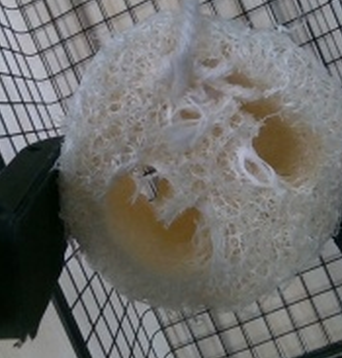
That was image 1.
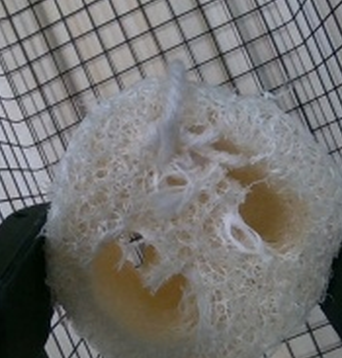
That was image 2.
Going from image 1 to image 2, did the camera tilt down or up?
Up

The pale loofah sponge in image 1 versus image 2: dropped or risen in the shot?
Risen

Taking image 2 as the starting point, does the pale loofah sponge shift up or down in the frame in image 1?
Up

